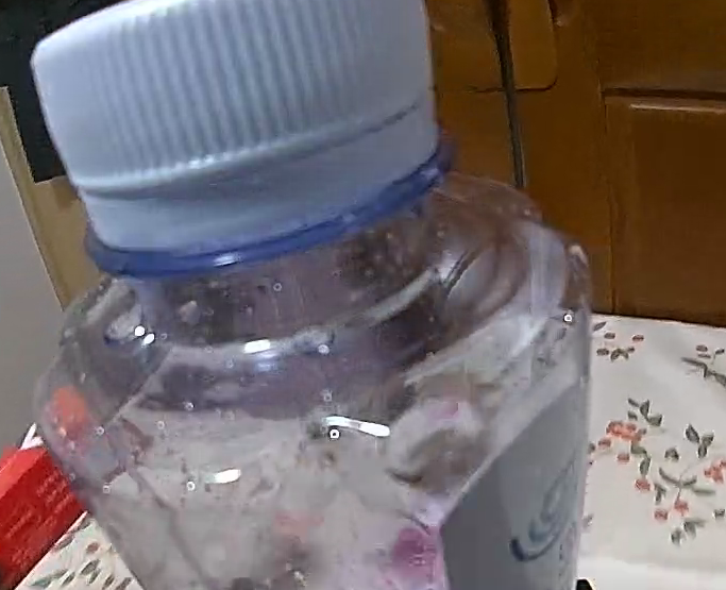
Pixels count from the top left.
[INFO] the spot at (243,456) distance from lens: 5 centimeters
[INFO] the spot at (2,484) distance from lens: 22 centimeters
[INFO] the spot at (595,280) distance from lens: 57 centimeters
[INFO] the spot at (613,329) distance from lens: 54 centimeters
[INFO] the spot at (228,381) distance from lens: 5 centimeters
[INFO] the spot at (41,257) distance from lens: 202 centimeters
